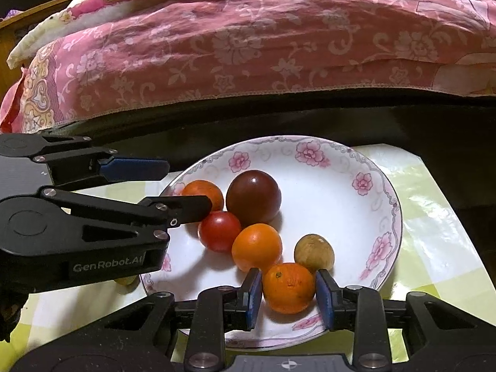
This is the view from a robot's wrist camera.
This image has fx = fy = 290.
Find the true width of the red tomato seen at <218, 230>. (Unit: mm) 26 mm
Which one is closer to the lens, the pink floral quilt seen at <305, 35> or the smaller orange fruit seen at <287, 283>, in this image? the smaller orange fruit
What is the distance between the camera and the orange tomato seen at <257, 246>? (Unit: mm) 178 mm
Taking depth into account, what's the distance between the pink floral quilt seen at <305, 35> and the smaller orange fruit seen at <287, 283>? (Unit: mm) 202 mm
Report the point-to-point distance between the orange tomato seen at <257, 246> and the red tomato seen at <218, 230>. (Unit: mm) 31 mm
